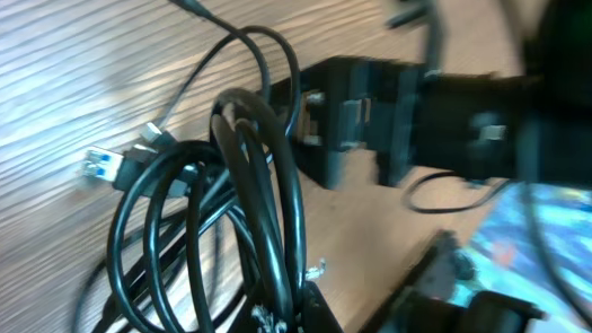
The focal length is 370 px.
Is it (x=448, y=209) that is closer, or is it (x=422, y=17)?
(x=422, y=17)

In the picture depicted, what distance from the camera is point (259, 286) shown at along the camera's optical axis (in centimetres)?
8.3

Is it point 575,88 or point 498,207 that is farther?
point 498,207

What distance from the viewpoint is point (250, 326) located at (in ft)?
0.219

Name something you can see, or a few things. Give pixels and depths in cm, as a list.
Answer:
- blue-tipped plug [98,166]: 28.9 cm

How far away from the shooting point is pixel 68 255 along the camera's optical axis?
0.277 metres

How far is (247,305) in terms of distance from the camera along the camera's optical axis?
0.076m

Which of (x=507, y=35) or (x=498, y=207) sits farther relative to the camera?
(x=498, y=207)

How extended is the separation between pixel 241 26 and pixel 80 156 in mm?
200

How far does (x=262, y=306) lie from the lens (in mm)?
75

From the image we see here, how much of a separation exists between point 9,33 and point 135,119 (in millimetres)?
104

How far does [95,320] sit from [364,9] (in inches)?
18.15

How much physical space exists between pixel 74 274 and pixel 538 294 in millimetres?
1161

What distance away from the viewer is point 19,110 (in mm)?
264

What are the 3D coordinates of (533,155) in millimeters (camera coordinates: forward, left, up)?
(178, -116, 6)

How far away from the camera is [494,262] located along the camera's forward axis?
3.651ft

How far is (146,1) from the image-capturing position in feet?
1.057

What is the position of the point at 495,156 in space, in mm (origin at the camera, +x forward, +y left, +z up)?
(186, -102, 5)
